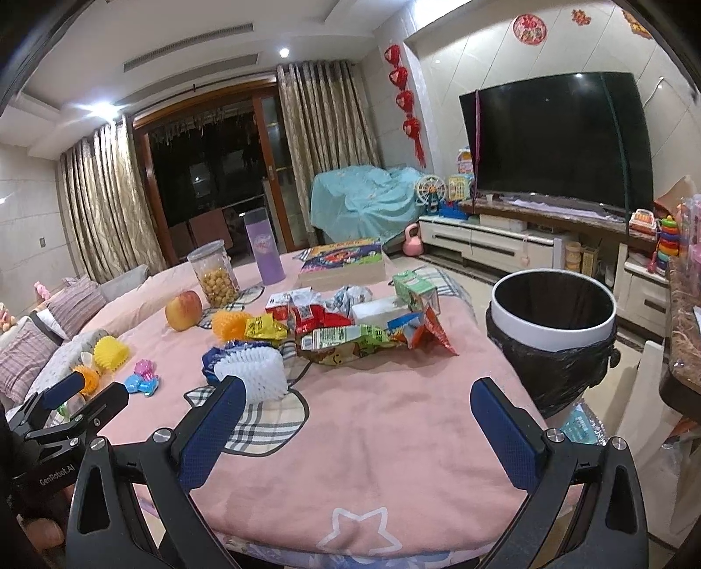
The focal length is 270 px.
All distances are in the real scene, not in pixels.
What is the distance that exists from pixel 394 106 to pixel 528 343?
2736 mm

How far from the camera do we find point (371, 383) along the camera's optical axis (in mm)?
291

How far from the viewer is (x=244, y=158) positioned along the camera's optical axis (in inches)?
116.97

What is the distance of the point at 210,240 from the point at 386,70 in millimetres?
3175

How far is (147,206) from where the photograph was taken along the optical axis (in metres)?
1.946

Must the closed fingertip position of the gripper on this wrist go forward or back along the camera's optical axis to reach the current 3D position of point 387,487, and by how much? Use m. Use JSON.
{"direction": "forward", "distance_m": 0.046}

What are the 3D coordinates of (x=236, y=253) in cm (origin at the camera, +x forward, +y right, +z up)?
(365.8, -177.1, 69.9)

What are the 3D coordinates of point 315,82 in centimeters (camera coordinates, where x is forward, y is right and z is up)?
(214.0, -43.3, 230.4)

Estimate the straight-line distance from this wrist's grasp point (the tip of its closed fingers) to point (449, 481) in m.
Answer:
0.132

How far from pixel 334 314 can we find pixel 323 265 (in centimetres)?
25.0

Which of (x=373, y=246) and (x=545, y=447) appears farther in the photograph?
(x=373, y=246)

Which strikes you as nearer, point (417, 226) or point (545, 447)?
point (545, 447)

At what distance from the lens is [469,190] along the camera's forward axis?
64.49 inches

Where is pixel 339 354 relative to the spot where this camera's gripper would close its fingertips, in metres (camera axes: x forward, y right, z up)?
(0.205, -0.023, -0.031)

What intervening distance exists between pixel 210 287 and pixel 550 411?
712 millimetres

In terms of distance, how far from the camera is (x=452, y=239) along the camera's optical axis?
5.734 ft

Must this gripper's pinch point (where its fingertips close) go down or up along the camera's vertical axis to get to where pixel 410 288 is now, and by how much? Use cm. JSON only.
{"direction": "up", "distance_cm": 5.4}

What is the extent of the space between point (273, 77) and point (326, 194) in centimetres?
155.5

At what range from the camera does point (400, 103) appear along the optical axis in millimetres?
1856

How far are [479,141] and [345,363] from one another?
5.300ft

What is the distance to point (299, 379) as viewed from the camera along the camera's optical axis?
319 millimetres

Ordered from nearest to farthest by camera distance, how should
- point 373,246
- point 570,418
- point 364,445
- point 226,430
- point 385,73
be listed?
point 226,430
point 364,445
point 570,418
point 373,246
point 385,73

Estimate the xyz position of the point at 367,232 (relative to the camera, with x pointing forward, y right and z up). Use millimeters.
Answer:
(1971, 83, 508)

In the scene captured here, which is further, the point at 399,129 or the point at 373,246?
the point at 399,129

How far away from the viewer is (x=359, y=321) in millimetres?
372

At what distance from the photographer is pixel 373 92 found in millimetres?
2313

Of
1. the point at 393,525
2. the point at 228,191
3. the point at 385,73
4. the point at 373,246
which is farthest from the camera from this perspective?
the point at 228,191
